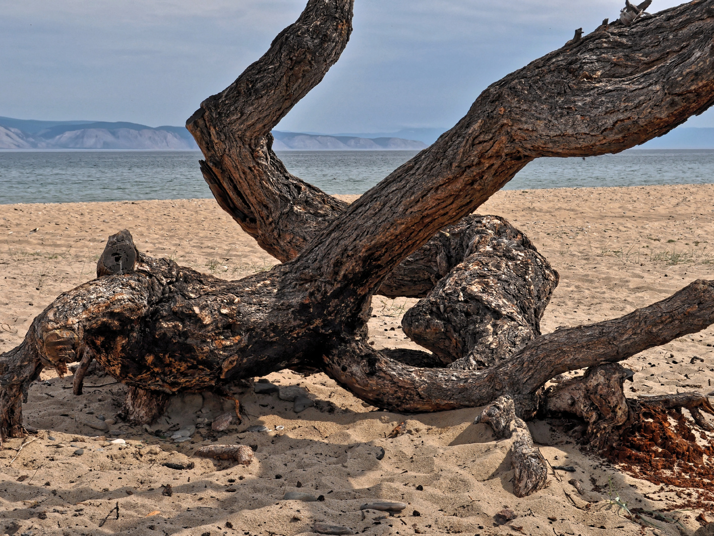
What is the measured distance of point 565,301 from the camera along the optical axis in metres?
7.74

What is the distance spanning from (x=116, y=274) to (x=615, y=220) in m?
13.3

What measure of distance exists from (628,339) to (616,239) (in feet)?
30.1

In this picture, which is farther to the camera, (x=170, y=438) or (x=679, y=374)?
(x=679, y=374)

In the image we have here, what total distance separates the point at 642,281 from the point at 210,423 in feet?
22.5

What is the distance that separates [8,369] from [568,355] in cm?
347

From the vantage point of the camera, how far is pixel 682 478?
321cm

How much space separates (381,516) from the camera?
2903 mm

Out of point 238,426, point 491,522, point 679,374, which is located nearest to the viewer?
point 491,522

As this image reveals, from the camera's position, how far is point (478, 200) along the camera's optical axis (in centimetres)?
362

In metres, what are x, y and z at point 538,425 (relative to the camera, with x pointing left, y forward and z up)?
(-1.23, 3.90, -1.07)

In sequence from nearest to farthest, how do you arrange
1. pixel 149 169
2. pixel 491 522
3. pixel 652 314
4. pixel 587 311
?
pixel 491 522 → pixel 652 314 → pixel 587 311 → pixel 149 169

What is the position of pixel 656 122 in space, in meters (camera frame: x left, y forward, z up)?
(-1.41, 2.70, 0.68)

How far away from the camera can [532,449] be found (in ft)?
10.4

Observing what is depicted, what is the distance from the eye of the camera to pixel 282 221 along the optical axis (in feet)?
17.1

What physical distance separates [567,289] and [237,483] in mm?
6338

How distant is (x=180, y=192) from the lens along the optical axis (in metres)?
30.4

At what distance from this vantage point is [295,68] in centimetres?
467

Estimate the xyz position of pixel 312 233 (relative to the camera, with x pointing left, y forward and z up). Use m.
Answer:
(0.39, 5.14, 0.31)

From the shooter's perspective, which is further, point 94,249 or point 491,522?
point 94,249

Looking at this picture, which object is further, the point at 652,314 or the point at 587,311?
the point at 587,311

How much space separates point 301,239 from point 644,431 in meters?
3.05

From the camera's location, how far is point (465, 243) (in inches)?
217
